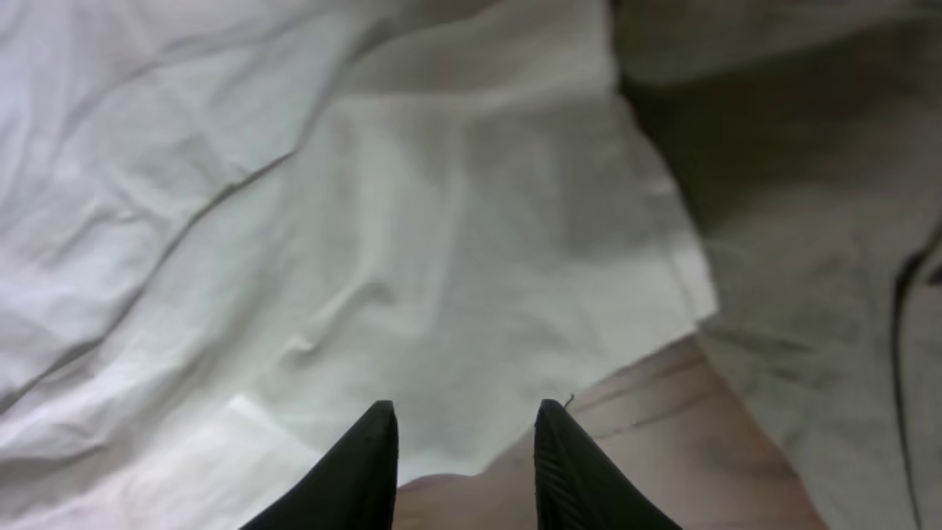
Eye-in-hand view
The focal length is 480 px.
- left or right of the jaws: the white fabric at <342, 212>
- Left.
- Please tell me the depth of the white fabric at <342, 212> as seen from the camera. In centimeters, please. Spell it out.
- Fifteen centimetres.
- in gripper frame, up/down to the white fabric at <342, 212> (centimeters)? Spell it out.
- Up: two centimetres.
